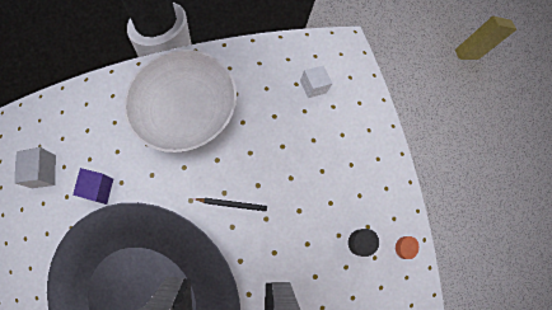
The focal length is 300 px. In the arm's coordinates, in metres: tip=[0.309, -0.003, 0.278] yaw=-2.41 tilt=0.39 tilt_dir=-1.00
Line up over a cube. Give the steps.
Cube: at (93, 186)
Where the gripper would land: (232, 257)
Error right in the picture ≈ -0.167 m
Error up in the picture ≈ 0.073 m
Picture right, in the arm's axes = (cos(yaw), sin(yaw)) = (cos(-2.41), sin(-2.41)) = (-0.744, -0.668)
Picture up, in the arm's axes = (-sin(yaw), cos(yaw)) = (0.668, -0.744)
Move = error right · picture right + error up · picture up = -0.167 · (-0.744, -0.668) + 0.073 · (0.668, -0.744) = (0.173, 0.057) m
Target = tip + move = (0.309, -0.003) + (0.173, 0.057) = (0.482, 0.054) m
Length of the move = √(0.173² + 0.057²) = 0.182 m
Lined up to begin with (within 0.02 m)? 0.182 ≥ 0.02, so no
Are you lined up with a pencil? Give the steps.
Pencil: at (232, 204)
Where the gripper would land: (232, 257)
Error right in the picture ≈ -0.002 m
Error up in the picture ≈ 0.064 m
Picture right, in the arm's axes = (cos(yaw), sin(yaw)) = (cos(-2.41), sin(-2.41)) = (-0.744, -0.668)
Picture up, in the arm's axes = (-sin(yaw), cos(yaw)) = (0.668, -0.744)
Move = error right · picture right + error up · picture up = -0.002 · (-0.744, -0.668) + 0.064 · (0.668, -0.744) = (0.044, -0.046) m
Target = tip + move = (0.309, -0.003) + (0.044, -0.046) = (0.353, -0.049) m
Length of the move = √(0.044² + (-0.046)²) = 0.064 m
Lined up (within 0.02 m)? 0.064 ≥ 0.02, so no
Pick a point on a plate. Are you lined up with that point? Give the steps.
Plate: at (127, 275)
Where the gripper would land: (232, 257)
Error right in the picture ≈ -0.127 m
Error up in the picture ≈ -0.030 m
Picture right, in the arm's axes = (cos(yaw), sin(yaw)) = (cos(-2.41), sin(-2.41)) = (-0.744, -0.668)
Picture up, in the arm's axes = (-sin(yaw), cos(yaw)) = (0.668, -0.744)
Move = error right · picture right + error up · picture up = -0.127 · (-0.744, -0.668) + (-0.030) · (0.668, -0.744) = (0.074, 0.107) m
Target = tip + move = (0.309, -0.003) + (0.074, 0.107) = (0.383, 0.104) m
Length of the move = √(0.074² + 0.107²) = 0.130 m
Lined up (within 0.02 m)? 0.130 ≥ 0.02, so no
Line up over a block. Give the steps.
Block: at (316, 82)
Where the gripper would land: (232, 257)
Error right in the picture ≈ 0.096 m
Error up in the picture ≈ 0.222 m
Picture right, in the arm's axes = (cos(yaw), sin(yaw)) = (cos(-2.41), sin(-2.41)) = (-0.744, -0.668)
Picture up, in the arm's axes = (-sin(yaw), cos(yaw)) = (0.668, -0.744)
Move = error right · picture right + error up · picture up = 0.096 · (-0.744, -0.668) + 0.222 · (0.668, -0.744) = (0.077, -0.229) m
Target = tip + move = (0.309, -0.003) + (0.077, -0.229) = (0.386, -0.232) m
Length of the move = √(0.077² + (-0.229)²) = 0.242 m
Lined up to begin with (within 0.02 m)? 0.242 ≥ 0.02, so no
